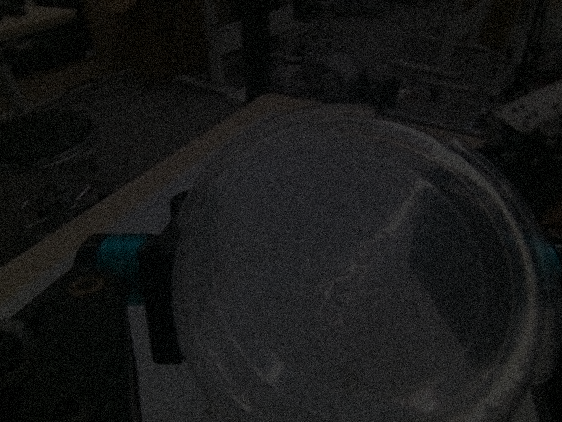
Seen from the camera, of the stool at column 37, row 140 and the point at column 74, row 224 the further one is the stool at column 37, row 140.
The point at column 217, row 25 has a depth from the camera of 2.10 m.
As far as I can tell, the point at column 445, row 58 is 2.46 m from the camera.
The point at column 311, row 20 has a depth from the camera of 3.09 m.
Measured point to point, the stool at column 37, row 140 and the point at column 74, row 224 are 0.74 m apart.
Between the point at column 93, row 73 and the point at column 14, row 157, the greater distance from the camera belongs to the point at column 93, row 73.
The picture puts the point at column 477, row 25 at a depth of 2.61 m.
